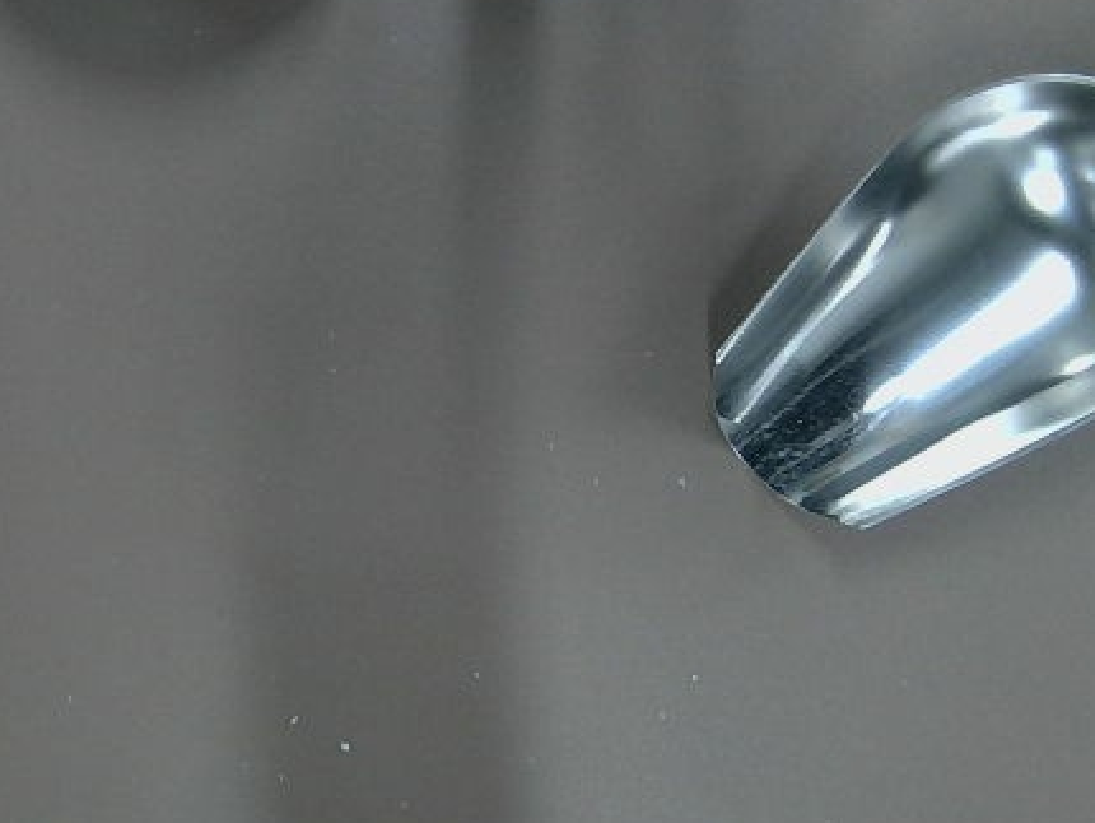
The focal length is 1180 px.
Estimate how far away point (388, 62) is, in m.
0.398
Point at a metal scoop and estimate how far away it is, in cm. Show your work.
Location: (1032, 258)
Opposite edges: (918, 125), (1069, 428)
Apparent span = √((1069 - 918)² + (428 - 125)²) = 339 px
True span ≈ 9.9 cm
Distance = focal length · true span / apparent span = 1180 · 9.9 / 339 = 34.5 cm
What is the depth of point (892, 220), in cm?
34.9
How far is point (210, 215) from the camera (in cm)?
40.6
